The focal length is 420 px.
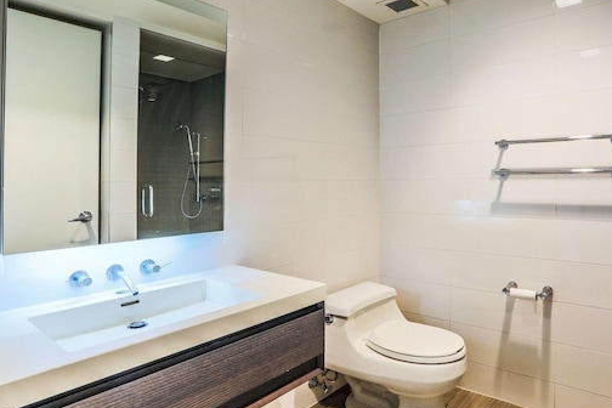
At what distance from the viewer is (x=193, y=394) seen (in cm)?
116

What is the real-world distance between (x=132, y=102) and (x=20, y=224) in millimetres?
549

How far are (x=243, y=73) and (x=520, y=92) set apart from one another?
1.47m

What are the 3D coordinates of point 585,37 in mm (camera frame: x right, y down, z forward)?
(1367, -816, 2022)

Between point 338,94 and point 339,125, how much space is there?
0.18 m

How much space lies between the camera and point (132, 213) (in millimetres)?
1531

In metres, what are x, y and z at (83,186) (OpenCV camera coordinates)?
(-0.74, -0.06, 1.40)

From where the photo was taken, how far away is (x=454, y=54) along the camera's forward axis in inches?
96.4

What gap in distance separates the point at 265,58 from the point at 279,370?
1.39m

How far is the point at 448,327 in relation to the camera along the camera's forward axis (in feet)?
8.28

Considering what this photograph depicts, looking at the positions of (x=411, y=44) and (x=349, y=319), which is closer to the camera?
(x=349, y=319)

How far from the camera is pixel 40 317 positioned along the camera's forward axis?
121 cm

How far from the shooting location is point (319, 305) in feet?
5.25

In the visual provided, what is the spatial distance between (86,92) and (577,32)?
7.29 feet

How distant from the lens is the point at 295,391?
86.9 inches

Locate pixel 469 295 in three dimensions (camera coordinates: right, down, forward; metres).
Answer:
(0.94, 0.52, 2.44)

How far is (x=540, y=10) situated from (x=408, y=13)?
748 mm

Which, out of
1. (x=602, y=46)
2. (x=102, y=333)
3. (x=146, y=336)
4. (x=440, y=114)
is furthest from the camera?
(x=440, y=114)

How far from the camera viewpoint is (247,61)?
6.33 feet

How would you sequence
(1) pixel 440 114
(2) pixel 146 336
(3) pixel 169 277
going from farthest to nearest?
(1) pixel 440 114 → (3) pixel 169 277 → (2) pixel 146 336

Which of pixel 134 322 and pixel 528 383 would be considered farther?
pixel 528 383

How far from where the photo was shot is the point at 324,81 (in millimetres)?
2345

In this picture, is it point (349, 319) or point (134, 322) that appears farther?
point (349, 319)
